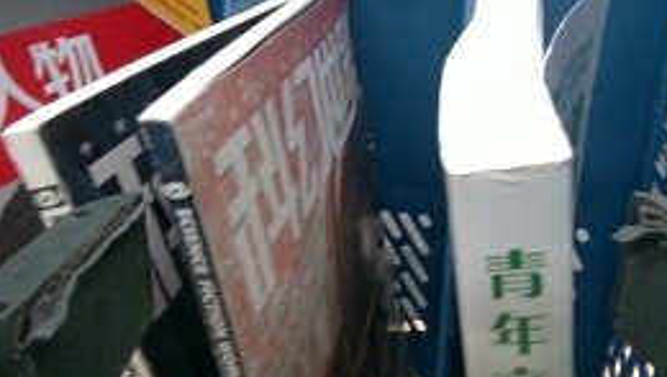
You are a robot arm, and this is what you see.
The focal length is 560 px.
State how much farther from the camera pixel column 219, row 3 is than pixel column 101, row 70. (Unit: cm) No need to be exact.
about 5 cm
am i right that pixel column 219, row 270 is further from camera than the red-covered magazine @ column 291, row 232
no
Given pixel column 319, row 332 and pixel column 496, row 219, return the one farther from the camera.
pixel column 319, row 332
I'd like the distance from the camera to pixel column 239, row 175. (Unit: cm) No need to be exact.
about 12 cm
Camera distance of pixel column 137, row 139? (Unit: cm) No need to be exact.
about 13 cm
